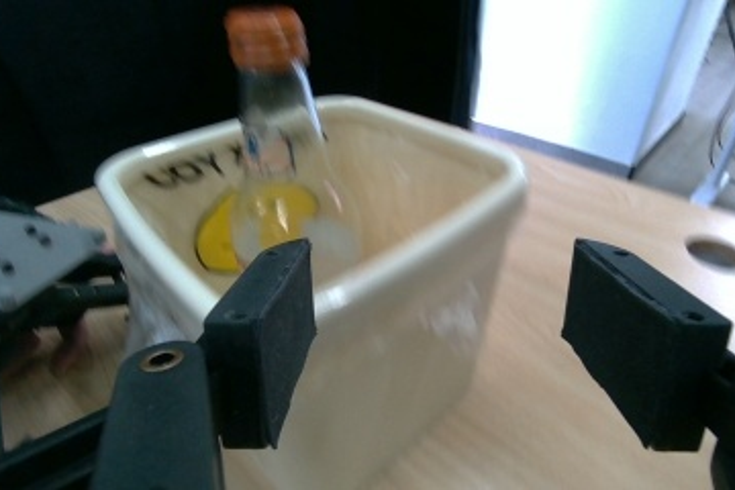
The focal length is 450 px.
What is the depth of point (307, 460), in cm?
18.5
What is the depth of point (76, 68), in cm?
101.9
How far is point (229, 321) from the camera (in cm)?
6.6
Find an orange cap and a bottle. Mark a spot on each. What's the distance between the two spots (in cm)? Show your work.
Orange cap: pixel (266, 27), depth: about 16.2 cm
Bottle: pixel (292, 203), depth: about 19.5 cm
Offset across the image: about 6.2 cm
Depth offset = 19.5 - 16.2 = 3.3 cm
Distance = sqrt(offset across the image^2 + depth offset^2) = sqrt(6.2^2 + 3.3^2) = 7.0 cm
